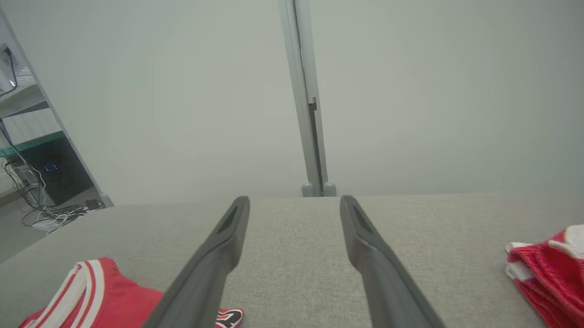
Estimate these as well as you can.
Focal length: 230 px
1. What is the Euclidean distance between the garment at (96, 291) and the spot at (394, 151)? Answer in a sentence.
The straight-line distance between the garment at (96, 291) and the spot at (394, 151) is 68.1 cm.
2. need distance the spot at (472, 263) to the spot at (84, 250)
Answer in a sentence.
The direct distance between the spot at (472, 263) and the spot at (84, 250) works out to 57.0 cm.
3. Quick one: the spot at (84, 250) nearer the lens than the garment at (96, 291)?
No
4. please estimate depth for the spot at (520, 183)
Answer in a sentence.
Seen from the camera, the spot at (520, 183) lies at a depth of 58.0 cm.
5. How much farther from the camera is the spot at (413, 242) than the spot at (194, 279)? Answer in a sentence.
Relative to the spot at (194, 279), the spot at (413, 242) is further back by 20.5 cm.
